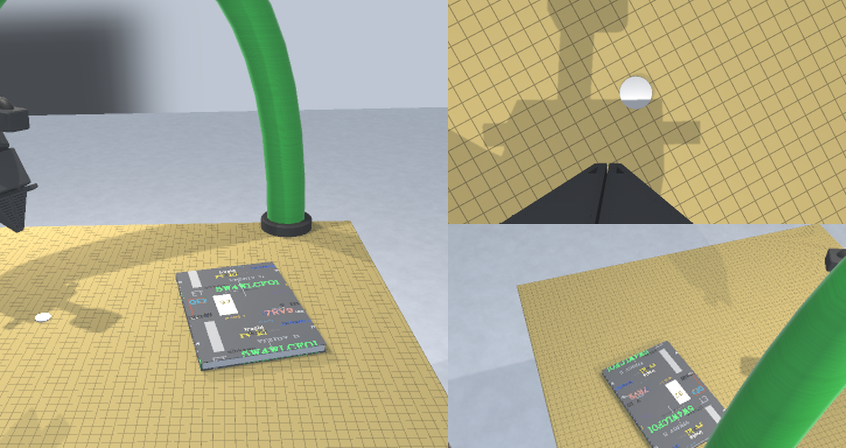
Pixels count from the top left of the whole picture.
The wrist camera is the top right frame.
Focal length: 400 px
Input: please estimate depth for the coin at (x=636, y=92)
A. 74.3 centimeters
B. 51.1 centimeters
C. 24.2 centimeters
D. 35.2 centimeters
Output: C. 24.2 centimeters
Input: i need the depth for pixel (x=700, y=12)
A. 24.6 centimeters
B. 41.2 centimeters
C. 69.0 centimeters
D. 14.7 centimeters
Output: A. 24.6 centimeters
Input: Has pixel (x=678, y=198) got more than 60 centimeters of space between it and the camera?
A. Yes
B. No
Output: B. No
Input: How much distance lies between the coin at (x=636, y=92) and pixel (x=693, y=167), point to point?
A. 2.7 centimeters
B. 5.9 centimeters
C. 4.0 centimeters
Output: B. 5.9 centimeters
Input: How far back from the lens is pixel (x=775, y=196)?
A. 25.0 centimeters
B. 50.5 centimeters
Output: A. 25.0 centimeters
